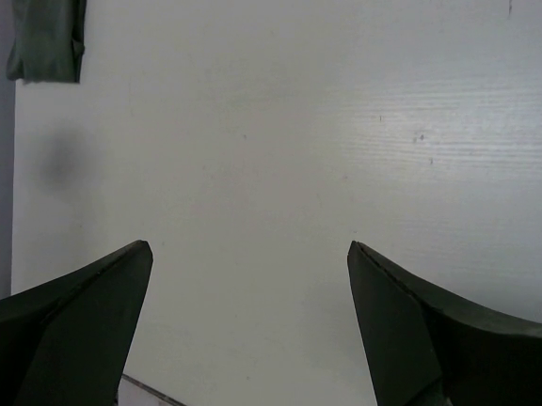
Less than 28 cm between the lens and point <135, 322>? Return a boolean. Answer: True
Need to know the nearer one: point <361, 25> or point <85, 130>. Answer: Point <361, 25>
Is point <326, 79> more remote from the camera than point <14, 186>? Return a boolean. Answer: False
In the actual world, point <14, 186> is how far from point <361, 25> (cm)? Answer: Approximately 72.6 cm
distance point <470, 304> and point <67, 121>
I need it in cm. Answer: Approximately 68.3 cm
How far is point <67, 121> from where the picture was taken (cm)? Answer: Approximately 61.9 cm
please estimate depth for point <470, 304>
I need it in cm. Answer: Approximately 8.6 cm
